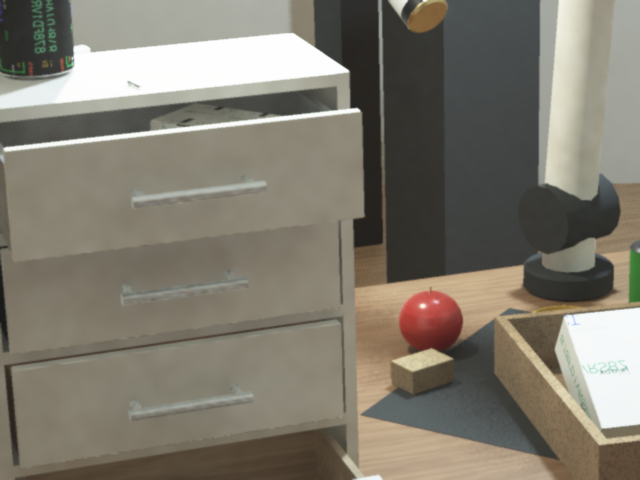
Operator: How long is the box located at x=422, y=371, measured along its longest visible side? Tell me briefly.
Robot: It comes to about 0.08m.
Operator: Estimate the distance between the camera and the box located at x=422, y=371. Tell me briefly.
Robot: Somewhere near 2.23m.
